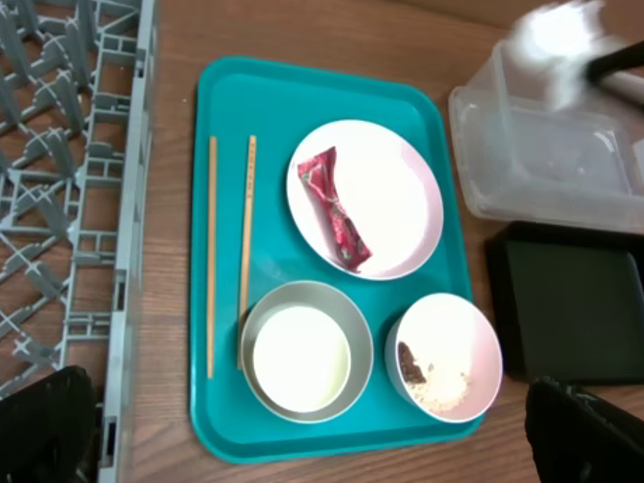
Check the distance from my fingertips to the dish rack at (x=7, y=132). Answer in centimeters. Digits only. 43.8
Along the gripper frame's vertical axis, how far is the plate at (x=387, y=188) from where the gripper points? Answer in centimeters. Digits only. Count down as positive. 11.6
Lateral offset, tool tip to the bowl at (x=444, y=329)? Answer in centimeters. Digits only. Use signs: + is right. 14.0
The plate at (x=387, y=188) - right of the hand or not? Yes.
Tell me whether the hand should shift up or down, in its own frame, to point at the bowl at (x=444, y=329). down
